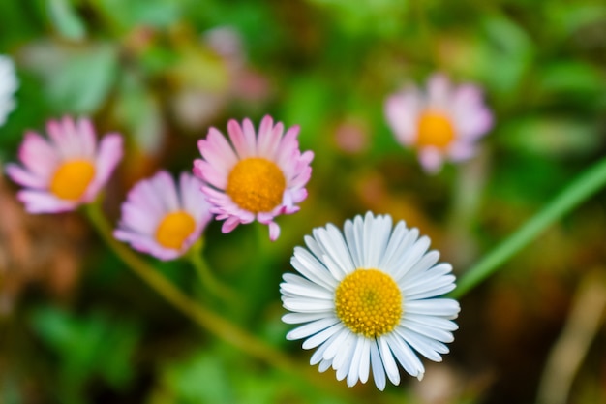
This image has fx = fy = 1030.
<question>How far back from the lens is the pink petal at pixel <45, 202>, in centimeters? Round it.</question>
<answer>About 14 centimeters.</answer>
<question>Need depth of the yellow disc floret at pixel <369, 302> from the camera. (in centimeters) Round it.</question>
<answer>About 12 centimeters.</answer>
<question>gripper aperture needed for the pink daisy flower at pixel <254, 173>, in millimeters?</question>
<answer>About 15 millimeters.</answer>
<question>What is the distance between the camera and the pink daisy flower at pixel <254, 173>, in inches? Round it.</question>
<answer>About 5 inches.</answer>
